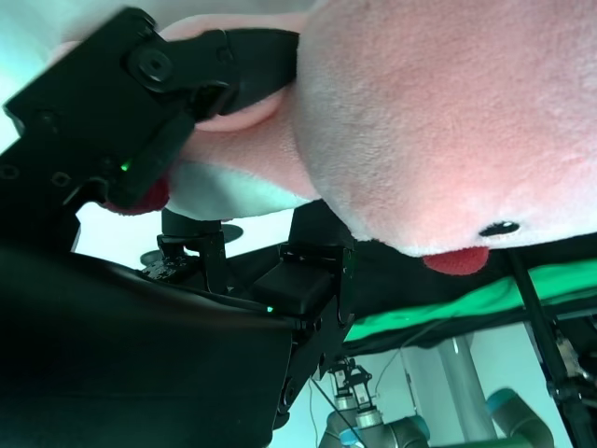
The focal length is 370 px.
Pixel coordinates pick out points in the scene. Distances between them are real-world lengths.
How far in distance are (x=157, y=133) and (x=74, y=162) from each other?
0.015 meters

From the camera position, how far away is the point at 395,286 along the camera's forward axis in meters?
0.840

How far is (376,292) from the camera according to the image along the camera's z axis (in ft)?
2.805

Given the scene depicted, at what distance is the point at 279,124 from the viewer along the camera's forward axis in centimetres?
8.2

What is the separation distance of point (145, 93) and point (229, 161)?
0.023 m

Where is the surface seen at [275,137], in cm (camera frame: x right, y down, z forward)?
(-0.6, -2.0, 8.2)

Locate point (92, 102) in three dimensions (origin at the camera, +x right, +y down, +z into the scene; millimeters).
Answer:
(-38, -23, 67)

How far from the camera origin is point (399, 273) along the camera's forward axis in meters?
0.839

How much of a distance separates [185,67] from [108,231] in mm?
314

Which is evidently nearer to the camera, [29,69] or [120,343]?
[120,343]

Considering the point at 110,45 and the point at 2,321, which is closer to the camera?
the point at 2,321

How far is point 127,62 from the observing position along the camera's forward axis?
2.71 inches

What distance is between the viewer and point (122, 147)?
68 mm

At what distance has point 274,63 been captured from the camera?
0.079 meters

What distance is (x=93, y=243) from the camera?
0.356 metres

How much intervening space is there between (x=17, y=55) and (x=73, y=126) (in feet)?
0.509

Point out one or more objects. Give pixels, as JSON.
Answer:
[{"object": "doll", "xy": [448, 122]}]

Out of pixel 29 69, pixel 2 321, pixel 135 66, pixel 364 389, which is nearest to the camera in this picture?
pixel 2 321
